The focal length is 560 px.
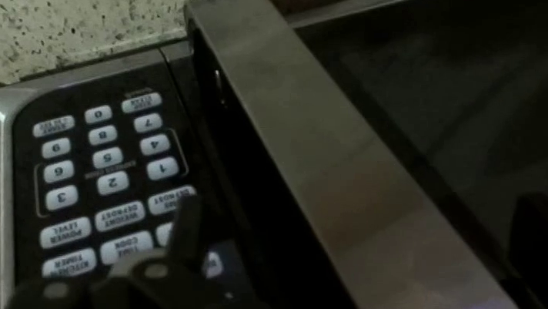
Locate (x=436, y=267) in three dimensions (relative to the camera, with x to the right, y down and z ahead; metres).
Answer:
(0.036, 0.025, 0.125)

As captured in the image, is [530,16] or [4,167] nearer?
[4,167]

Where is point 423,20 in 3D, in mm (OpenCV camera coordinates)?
(71, -63, 270)

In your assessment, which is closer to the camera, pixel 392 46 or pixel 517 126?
pixel 517 126

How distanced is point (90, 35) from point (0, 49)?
0.04 meters

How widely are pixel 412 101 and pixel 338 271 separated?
11.8 centimetres

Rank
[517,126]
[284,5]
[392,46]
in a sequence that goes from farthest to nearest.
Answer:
1. [284,5]
2. [392,46]
3. [517,126]

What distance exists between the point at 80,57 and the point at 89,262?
157 mm

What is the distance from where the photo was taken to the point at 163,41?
12.38 inches

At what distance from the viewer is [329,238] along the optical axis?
132mm

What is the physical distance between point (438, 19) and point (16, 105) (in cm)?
19.7

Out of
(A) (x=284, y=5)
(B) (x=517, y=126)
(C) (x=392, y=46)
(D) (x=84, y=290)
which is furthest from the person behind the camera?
(A) (x=284, y=5)

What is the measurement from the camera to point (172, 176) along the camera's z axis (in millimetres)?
207

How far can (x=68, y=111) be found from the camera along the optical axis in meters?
0.24

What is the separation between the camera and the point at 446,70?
0.24 metres

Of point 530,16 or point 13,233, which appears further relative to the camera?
point 530,16

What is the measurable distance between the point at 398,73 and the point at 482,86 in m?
0.03

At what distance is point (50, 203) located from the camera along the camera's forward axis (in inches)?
7.89

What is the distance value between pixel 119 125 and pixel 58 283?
133 millimetres

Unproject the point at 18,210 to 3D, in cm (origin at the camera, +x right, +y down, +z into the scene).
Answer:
(-9.2, 2.0, 20.0)

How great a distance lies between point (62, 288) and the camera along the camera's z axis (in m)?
0.10

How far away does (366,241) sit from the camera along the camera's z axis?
13.1 cm

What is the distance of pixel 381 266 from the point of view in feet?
0.41
